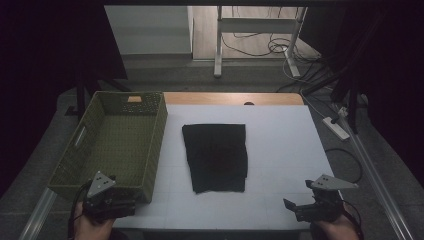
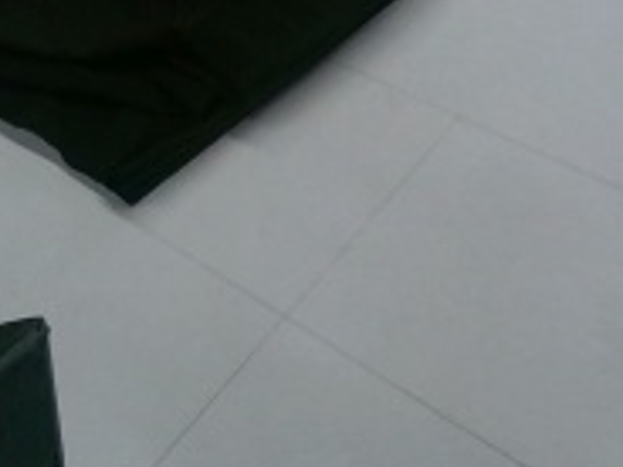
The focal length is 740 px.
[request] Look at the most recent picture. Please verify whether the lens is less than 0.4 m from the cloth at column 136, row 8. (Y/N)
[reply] Y
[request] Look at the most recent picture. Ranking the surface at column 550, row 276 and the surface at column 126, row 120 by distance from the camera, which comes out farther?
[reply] The surface at column 126, row 120
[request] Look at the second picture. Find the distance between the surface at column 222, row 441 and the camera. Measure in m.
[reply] Approximately 0.189 m
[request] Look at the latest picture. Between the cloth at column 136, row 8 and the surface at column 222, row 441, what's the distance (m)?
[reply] Approximately 0.168 m
